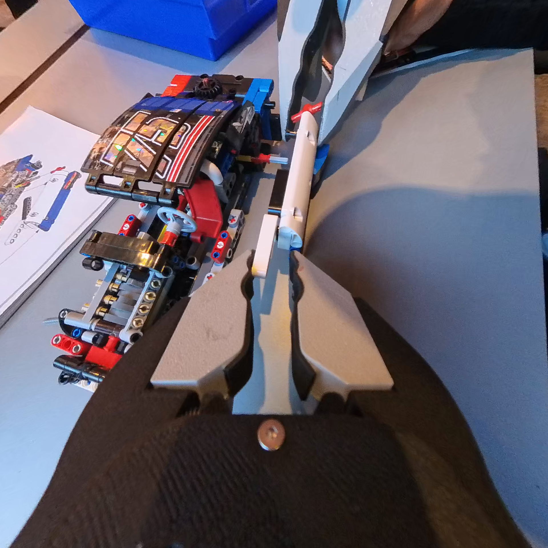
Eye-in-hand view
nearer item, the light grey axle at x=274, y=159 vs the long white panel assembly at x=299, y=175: The long white panel assembly
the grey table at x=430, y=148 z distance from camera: 20.0 centimetres
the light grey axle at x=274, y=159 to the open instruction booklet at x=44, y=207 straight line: 22.3 centimetres
